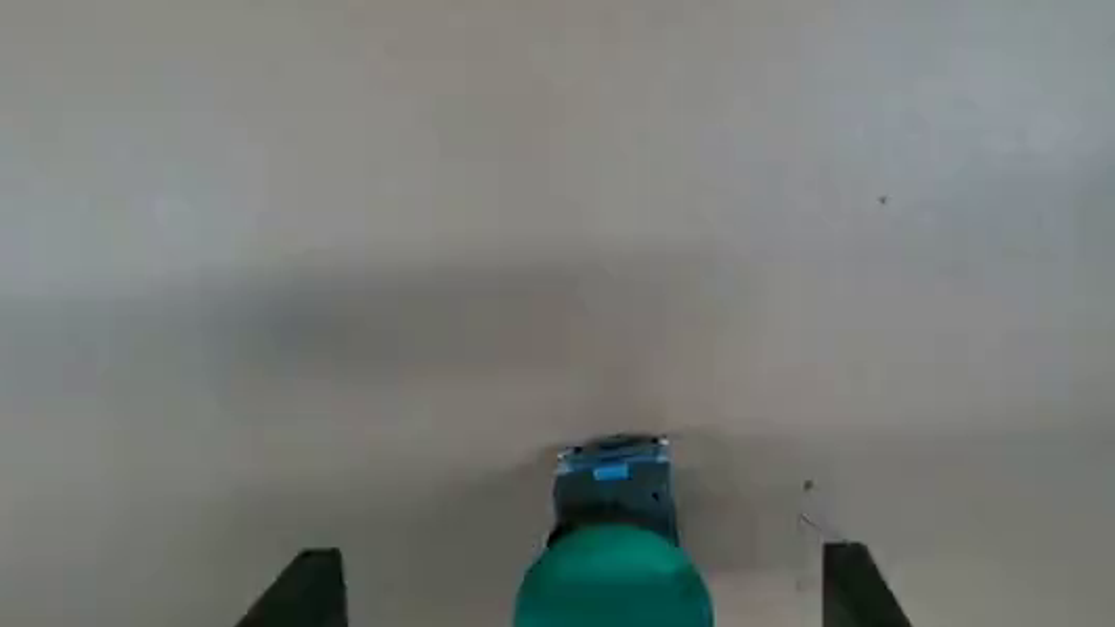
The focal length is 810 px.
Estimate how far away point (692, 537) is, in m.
0.227
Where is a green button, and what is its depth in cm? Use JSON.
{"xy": [613, 623], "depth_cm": 15.1}
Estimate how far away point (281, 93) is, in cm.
22.3
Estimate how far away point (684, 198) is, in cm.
22.3
